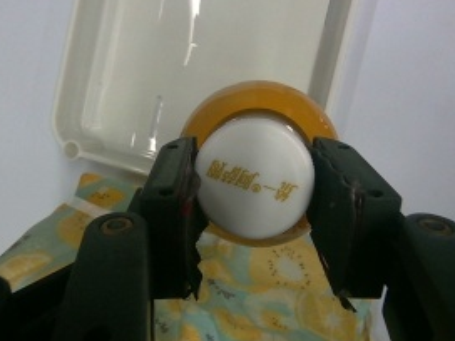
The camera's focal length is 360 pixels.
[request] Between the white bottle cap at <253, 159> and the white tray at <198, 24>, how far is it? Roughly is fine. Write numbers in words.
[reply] twenty-three centimetres
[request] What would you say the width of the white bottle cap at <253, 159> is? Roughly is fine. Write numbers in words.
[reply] three centimetres
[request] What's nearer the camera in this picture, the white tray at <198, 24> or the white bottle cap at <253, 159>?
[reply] the white bottle cap
